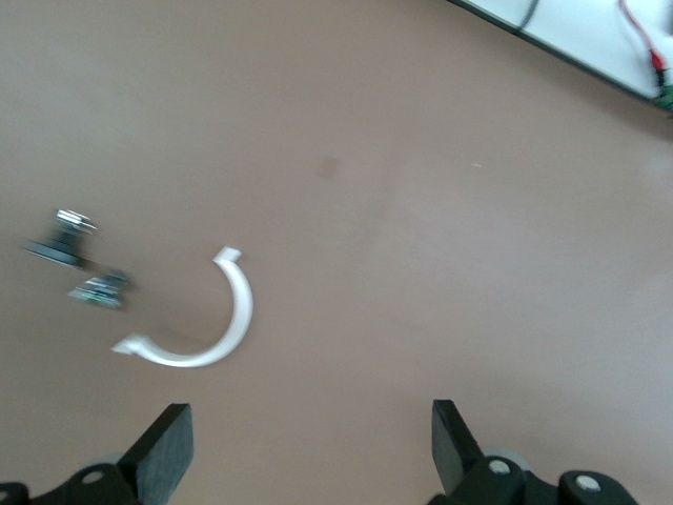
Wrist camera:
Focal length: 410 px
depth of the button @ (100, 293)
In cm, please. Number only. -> 51.7
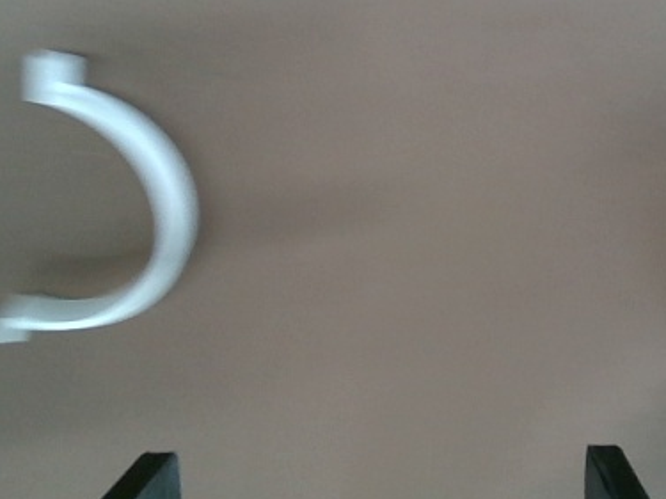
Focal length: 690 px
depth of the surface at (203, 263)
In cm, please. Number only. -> 47.7
